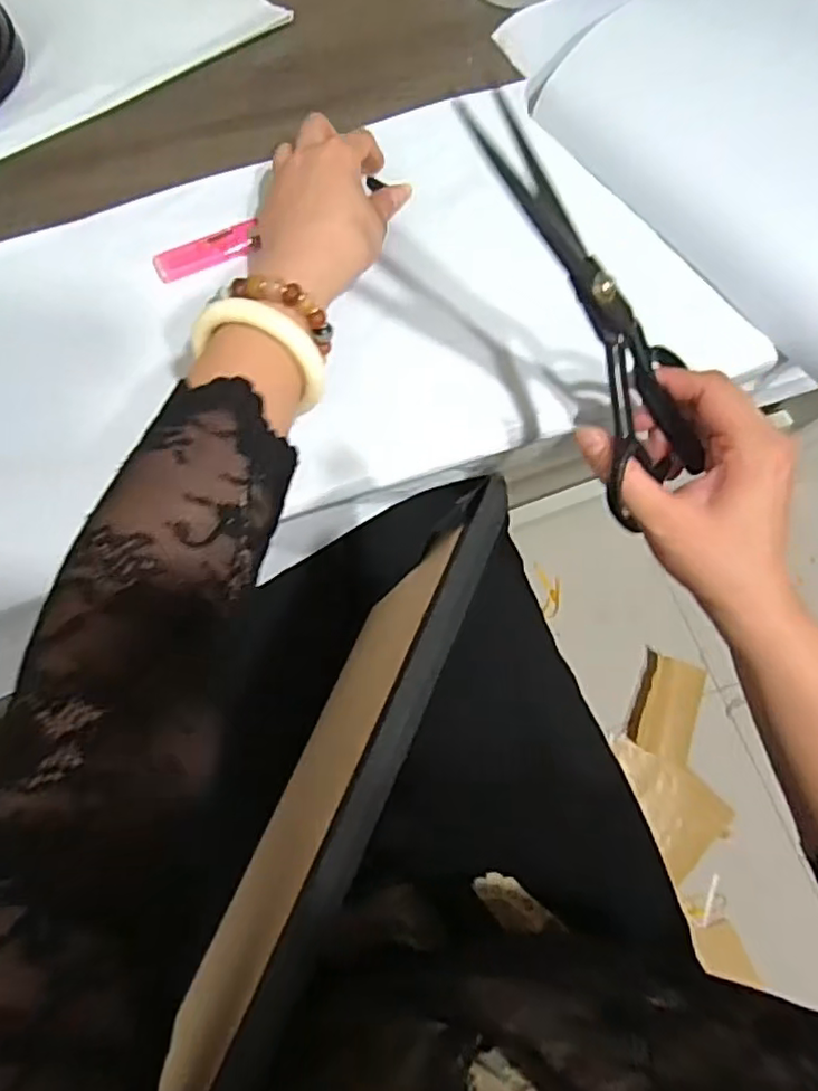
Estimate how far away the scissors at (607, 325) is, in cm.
34.4
